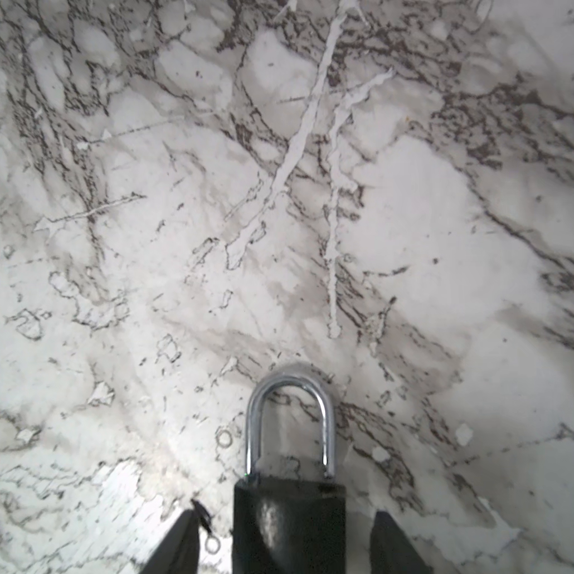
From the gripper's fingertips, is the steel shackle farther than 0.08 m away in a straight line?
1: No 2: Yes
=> 1
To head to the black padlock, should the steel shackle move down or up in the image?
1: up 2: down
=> 2
